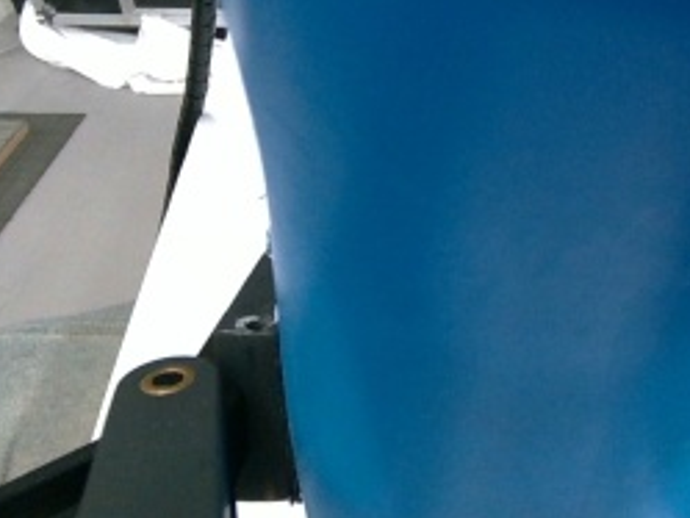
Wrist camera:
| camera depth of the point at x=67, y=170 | 155.7 centimeters |
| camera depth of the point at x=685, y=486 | 6.4 centimeters |
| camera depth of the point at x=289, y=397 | 7.8 centimeters |
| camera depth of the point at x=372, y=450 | 6.8 centimeters |
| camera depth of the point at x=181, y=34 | 192.7 centimeters |
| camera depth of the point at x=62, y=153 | 161.4 centimeters |
